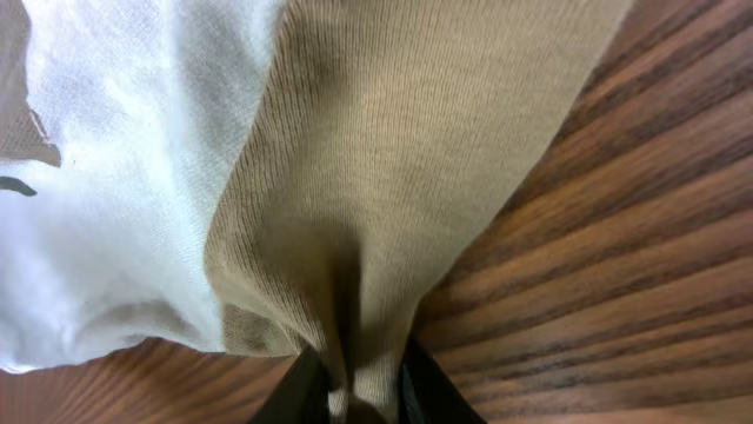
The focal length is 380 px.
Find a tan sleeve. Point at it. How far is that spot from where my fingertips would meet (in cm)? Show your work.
Where the fingertips would meet: pixel (372, 351), depth ≈ 9.5 cm
Tan sleeve: pixel (421, 88), depth ≈ 5.7 cm
Forward = object depth - fingertip depth = 5.7 - 9.5 = -3.8 cm
Right of the fingertips ≈ 0.8 cm
Down from the fingertips ≈ -5.3 cm
Straight-line distance = sqrt(forward^2 + right^2 + down^2) = sqrt((-3.8)^2 + 0.8^2 + (-5.3)^2) = 6.6 cm
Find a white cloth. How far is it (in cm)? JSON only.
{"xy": [147, 68], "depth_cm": 7.1}
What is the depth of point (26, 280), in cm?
14.2
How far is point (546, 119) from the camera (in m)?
0.054
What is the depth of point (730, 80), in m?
0.046
